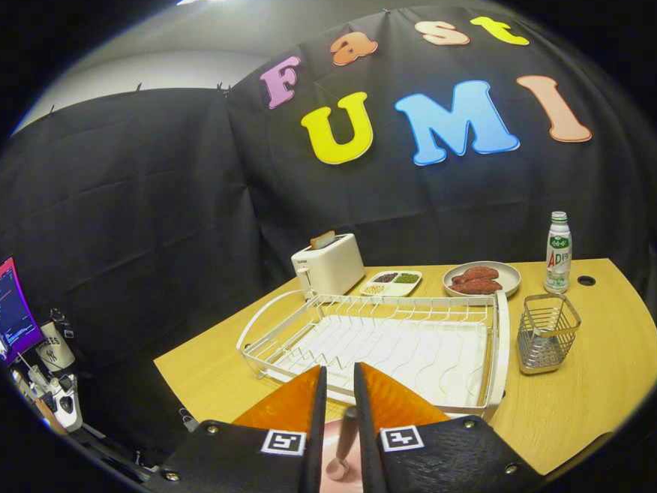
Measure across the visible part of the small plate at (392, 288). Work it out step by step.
Physical size ≈ 15.9 cm
Edge pixels: (364, 283), (418, 283)
Apparent size = 418 - 364 = 54 px
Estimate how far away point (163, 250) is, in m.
0.84
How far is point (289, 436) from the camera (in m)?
0.07
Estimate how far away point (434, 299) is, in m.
0.42
